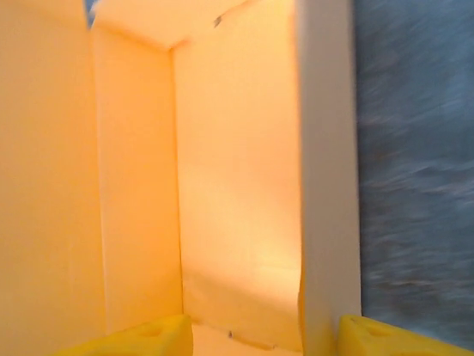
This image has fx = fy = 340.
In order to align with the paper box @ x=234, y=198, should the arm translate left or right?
left
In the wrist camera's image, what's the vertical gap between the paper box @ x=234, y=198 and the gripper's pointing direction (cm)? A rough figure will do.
1 up
